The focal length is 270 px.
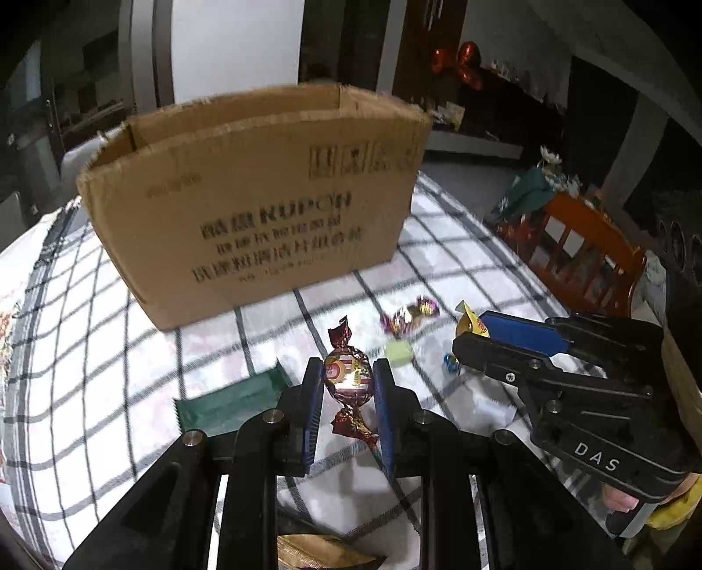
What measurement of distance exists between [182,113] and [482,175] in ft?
9.37

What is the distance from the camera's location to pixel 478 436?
7.1 cm

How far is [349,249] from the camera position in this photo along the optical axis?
8.85 inches

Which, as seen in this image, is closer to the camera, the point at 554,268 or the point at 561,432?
the point at 561,432

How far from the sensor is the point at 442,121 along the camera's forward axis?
1.90m

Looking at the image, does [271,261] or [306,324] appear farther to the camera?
[306,324]

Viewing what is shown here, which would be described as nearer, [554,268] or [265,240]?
[265,240]

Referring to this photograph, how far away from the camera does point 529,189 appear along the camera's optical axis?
1.276 feet

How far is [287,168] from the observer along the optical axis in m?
0.14

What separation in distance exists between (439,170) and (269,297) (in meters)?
2.44

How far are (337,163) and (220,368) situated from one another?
0.548 ft

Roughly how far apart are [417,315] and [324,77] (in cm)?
356.1

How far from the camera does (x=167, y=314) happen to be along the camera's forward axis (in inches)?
6.97

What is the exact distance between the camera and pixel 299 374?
191 mm

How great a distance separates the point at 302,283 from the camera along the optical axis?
232mm

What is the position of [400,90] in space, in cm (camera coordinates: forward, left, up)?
(185.2, -46.9, 185.8)

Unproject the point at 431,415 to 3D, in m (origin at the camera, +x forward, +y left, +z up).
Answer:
(0.078, -0.027, -0.038)

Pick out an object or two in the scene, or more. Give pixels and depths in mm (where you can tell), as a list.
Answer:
- checked tablecloth (132, 351): 178 mm
- purple-gold candy (410, 312): 214 mm
- wooden chair (579, 259)
- pale green sweet (398, 353): 199 mm
- open-topped cardboard box (259, 211): 154 mm
- red-and-gold twist-wrapped candy (349, 382): 111 mm
